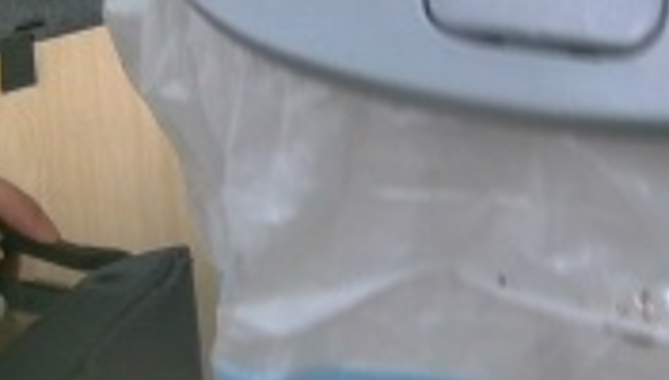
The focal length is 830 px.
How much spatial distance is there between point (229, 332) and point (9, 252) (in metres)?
0.183

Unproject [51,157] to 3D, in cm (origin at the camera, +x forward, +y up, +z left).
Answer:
(47.7, 1.7, 15.2)

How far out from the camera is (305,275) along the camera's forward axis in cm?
18.0

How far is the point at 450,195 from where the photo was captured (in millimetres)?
160

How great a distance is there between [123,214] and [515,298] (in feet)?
1.051

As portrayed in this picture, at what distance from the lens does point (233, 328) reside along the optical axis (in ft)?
0.634

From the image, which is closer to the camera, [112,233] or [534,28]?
[534,28]

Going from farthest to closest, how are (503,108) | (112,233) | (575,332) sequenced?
(112,233) > (575,332) > (503,108)

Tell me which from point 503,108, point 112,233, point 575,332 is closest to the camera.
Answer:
point 503,108

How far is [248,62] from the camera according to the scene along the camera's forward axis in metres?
0.160

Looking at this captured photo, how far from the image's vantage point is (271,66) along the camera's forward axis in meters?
0.157

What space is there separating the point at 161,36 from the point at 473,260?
83mm

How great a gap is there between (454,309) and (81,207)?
1.053 ft

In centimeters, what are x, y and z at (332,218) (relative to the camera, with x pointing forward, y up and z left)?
(17.1, -0.6, 0.0)

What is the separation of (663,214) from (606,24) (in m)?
0.035

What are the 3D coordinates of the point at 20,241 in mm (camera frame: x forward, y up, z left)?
(341, -21, 121)

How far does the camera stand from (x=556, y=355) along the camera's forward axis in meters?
0.162

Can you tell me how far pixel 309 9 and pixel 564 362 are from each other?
8.5cm

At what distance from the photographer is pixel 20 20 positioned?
1573mm

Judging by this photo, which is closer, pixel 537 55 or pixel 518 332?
pixel 537 55

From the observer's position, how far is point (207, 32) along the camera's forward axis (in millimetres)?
170

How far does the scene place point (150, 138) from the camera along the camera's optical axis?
0.475 metres

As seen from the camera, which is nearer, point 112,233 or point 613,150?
point 613,150
